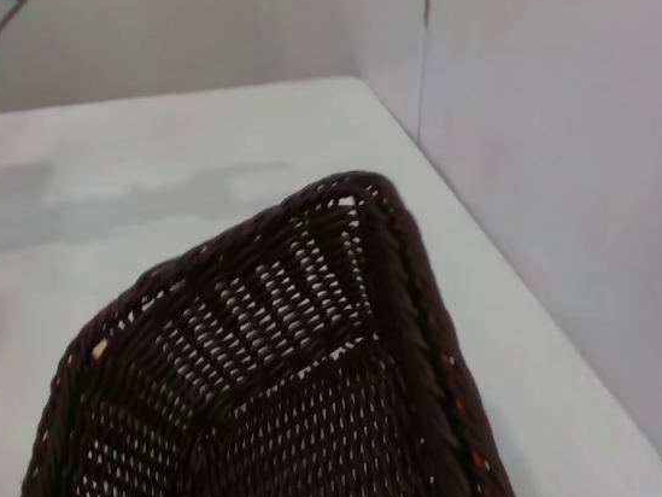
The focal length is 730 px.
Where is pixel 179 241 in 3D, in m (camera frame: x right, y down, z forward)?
(-0.123, -0.005, 0.594)

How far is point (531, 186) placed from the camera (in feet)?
1.678

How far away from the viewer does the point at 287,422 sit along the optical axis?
0.424m

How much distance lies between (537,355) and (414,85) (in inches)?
12.33

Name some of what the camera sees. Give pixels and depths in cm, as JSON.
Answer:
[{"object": "basket", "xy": [306, 386], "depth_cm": 44.0}]

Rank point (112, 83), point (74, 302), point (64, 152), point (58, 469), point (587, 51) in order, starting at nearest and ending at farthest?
point (58, 469) < point (587, 51) < point (74, 302) < point (64, 152) < point (112, 83)

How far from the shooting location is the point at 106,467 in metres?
0.355

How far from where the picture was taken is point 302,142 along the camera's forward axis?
28.69 inches

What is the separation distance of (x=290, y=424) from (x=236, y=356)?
1.99 inches

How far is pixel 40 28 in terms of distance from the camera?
1.038 m

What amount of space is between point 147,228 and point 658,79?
0.404 m

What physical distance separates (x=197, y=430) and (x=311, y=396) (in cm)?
7.0

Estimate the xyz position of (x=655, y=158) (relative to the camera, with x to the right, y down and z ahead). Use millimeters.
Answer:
(166, -46, 377)

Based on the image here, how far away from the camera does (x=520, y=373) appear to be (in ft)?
1.557

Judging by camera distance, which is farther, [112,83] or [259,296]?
[112,83]

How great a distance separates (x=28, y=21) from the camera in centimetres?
102.6

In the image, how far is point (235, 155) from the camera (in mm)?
710
